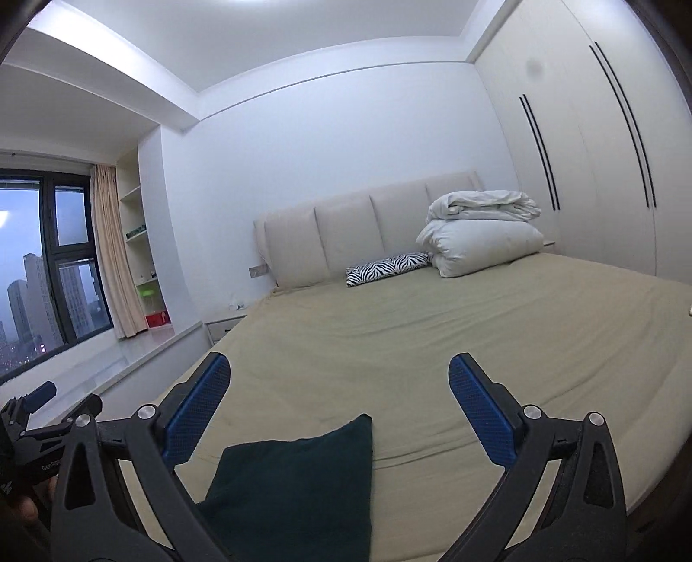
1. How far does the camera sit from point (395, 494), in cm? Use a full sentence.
Relative to the camera, point (395, 494) sits at a depth of 24.6 cm.
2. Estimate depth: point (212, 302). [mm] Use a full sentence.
The z-distance from the camera to point (212, 302) is 2389 mm.
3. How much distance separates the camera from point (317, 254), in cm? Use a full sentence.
Point (317, 254) is at a depth of 213.3 cm.
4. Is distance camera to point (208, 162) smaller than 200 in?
yes
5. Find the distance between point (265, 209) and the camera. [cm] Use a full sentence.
Point (265, 209) has a depth from the camera of 221.2 cm.
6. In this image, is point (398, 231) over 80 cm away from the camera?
yes
